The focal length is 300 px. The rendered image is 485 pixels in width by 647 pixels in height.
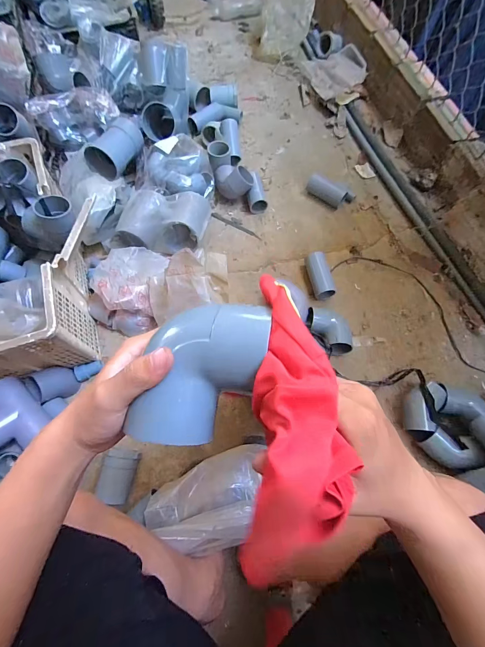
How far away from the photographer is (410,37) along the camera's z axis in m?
1.008

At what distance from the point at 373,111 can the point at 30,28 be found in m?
1.141

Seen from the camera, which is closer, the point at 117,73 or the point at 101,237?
the point at 101,237

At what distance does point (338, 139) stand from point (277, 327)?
1140 mm

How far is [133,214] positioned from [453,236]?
86.2 centimetres

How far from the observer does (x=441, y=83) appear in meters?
0.979

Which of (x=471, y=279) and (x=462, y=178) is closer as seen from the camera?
(x=471, y=279)

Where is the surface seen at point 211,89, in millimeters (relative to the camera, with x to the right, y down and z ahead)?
(-109, -814, 1055)

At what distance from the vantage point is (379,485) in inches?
7.35

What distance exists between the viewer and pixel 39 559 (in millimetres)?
220

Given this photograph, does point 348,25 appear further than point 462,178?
Yes

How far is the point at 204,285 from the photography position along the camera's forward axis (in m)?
0.671

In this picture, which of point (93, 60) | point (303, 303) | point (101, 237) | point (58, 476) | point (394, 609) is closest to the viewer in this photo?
point (58, 476)

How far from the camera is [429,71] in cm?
98.6

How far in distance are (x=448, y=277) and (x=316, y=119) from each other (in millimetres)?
737

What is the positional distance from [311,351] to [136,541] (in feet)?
1.092

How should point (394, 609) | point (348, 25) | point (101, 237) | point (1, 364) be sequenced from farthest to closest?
1. point (348, 25)
2. point (101, 237)
3. point (1, 364)
4. point (394, 609)

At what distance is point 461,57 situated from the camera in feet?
2.900

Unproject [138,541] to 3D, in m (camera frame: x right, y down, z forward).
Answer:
(-0.122, 0.256, 0.356)

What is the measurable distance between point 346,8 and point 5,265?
1515mm

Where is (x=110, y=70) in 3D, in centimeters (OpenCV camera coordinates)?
(-40.0, -76.9, 92.0)

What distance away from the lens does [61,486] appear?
22.5 centimetres

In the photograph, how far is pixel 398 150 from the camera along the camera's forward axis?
1.044 meters
